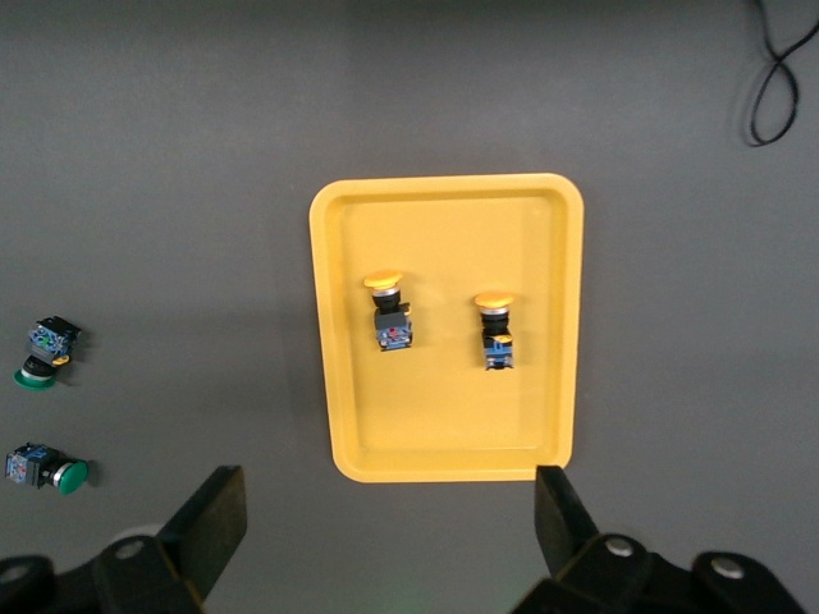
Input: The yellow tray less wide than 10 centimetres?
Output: No.
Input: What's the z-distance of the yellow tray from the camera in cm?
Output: 57.0 centimetres or so.
